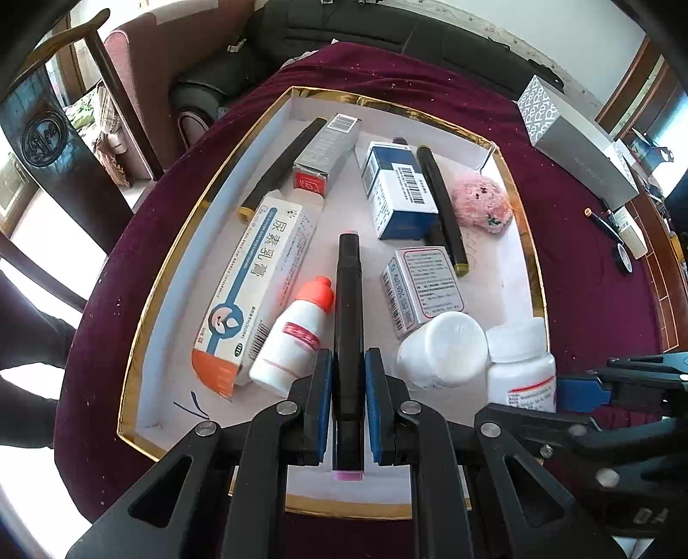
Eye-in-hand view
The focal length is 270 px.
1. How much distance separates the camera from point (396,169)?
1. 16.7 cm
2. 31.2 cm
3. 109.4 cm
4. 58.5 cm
1.
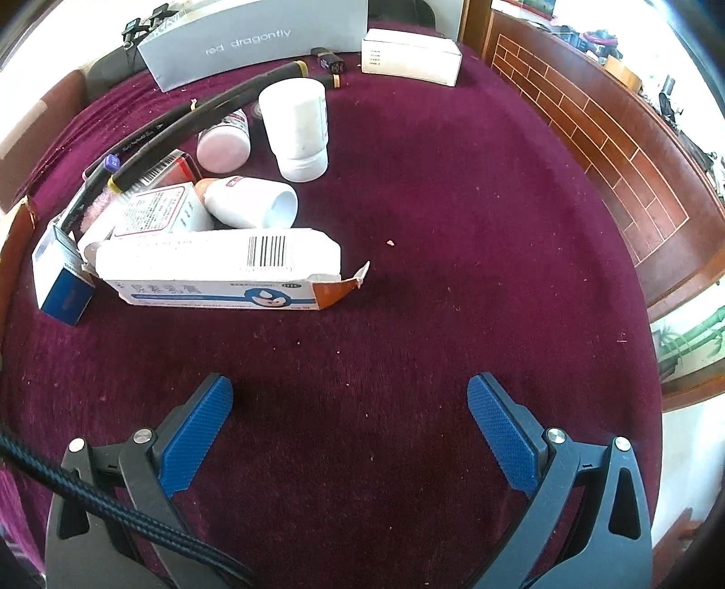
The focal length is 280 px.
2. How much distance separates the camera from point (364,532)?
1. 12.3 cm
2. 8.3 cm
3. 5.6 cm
2.
